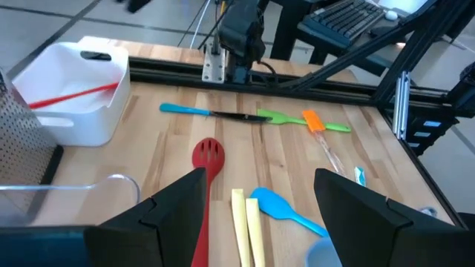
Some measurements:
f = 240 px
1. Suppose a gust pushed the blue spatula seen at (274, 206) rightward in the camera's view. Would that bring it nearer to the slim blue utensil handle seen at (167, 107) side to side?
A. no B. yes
A.
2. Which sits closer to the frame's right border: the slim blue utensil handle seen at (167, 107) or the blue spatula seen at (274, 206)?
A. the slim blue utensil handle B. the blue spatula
B.
